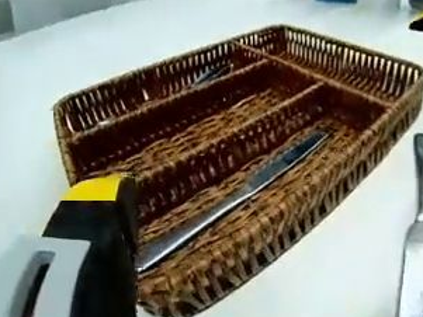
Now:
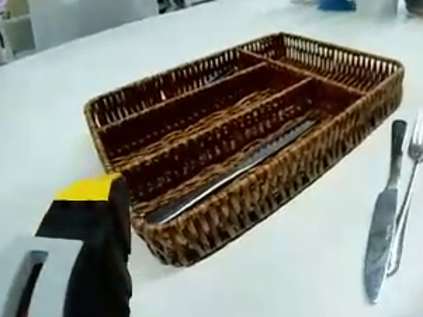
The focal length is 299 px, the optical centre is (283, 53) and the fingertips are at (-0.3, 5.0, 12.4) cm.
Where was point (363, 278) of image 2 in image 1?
out of view
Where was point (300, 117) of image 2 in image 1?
[308, 127]
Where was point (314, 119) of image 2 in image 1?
[326, 132]
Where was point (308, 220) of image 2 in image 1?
[326, 258]
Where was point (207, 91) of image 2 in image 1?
[198, 94]
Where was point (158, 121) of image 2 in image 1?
[139, 129]
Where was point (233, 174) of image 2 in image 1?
[234, 202]
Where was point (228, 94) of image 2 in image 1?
[222, 97]
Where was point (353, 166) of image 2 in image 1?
[373, 189]
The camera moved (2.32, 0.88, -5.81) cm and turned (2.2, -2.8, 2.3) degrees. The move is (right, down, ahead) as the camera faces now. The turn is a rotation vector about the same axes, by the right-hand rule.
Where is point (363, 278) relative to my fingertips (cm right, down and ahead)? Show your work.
Match in image 1: out of view, so can't triangulate
Estimated depth ≈ 15.6 cm
Right of the camera ≈ 5.5 cm
Down from the camera ≈ 15.6 cm
Offset = (right, down, depth) − fingertips = (5.5, 15.6, 15.6) − (-0.3, 5.0, 12.4) = (5.8, 10.6, 3.2) cm
Between the fingers? no
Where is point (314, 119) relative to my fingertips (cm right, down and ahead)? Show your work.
Match in image 1: (326, 132)
Lens distortion: small
Without the rotation = (326, 132) rotated by (-2.2, 2.8, -2.3) degrees = (345, 143)
Parallax in x = 345 − 314 = 31 px
Pixels from centre = 345 − 283 = 62 px
Depth = (focal length × move right − pixels from centre × move ahead) / parallax = (299 × 2.32 − 62 × (-5.81)) / 31 = (693.68 − (-360.22)) / 31 = 1053.9 / 31 = 34.0 cm
Right of the camera ≈ 3.5 cm
Down from the camera ≈ 7.7 cm
Offset = (right, down, depth) − fingertips = (3.5, 7.7, 34.0) − (-0.3, 5.0, 12.4) = (3.8, 2.7, 21.6) cm
Between the fingers? no
